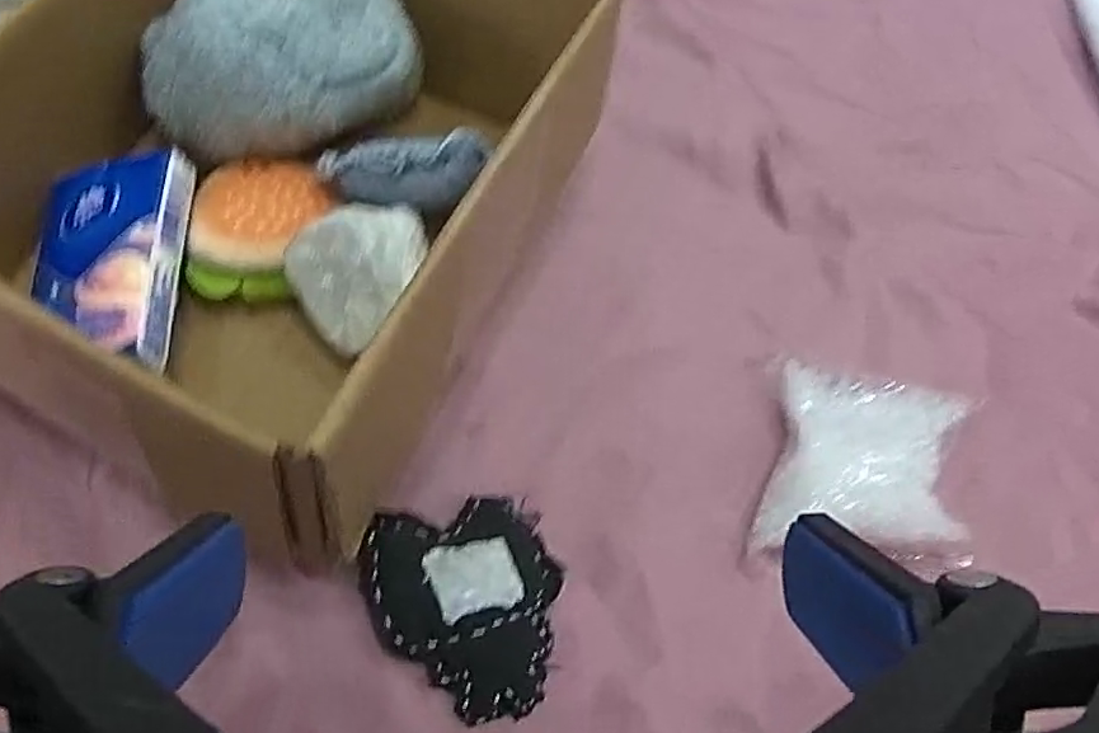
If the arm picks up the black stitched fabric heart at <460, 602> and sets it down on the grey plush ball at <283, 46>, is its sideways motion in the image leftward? yes
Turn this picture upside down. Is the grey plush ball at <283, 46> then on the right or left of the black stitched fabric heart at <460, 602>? right
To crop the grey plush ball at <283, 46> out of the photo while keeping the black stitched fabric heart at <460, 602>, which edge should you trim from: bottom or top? top
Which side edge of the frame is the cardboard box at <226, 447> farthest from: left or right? right
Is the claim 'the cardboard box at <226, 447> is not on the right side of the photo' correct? yes
